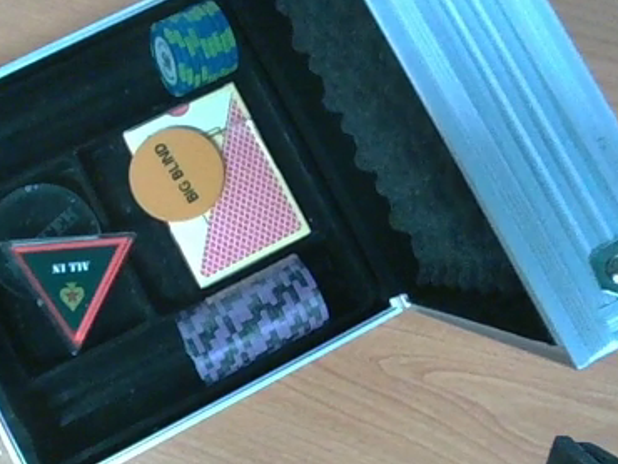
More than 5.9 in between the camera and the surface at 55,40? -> Yes
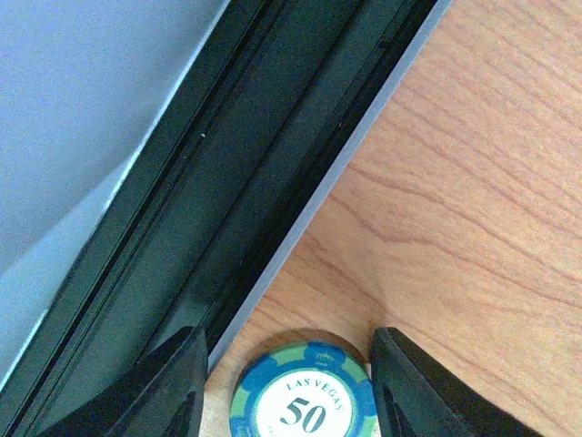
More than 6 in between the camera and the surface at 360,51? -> No
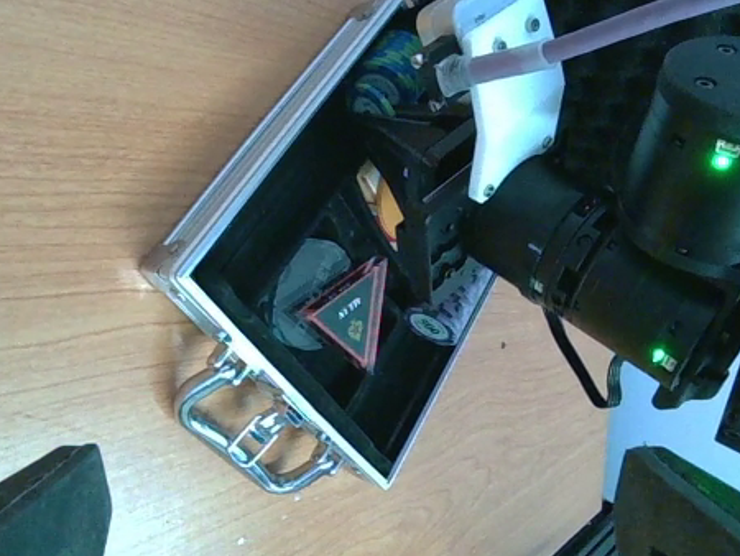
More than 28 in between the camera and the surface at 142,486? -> No
